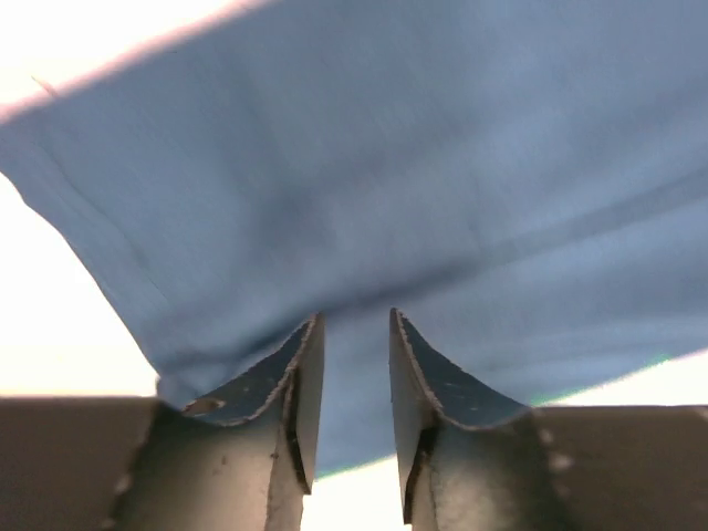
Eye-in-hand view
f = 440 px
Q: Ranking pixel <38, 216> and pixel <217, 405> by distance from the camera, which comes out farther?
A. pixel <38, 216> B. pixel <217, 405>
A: A.
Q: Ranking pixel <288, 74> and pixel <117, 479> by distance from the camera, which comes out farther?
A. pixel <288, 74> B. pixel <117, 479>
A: A.
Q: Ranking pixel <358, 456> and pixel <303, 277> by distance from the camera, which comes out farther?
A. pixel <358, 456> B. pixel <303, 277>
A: A.
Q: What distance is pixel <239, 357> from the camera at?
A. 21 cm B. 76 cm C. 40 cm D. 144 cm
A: A.
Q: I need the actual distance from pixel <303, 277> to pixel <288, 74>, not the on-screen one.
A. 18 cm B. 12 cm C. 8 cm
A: C.
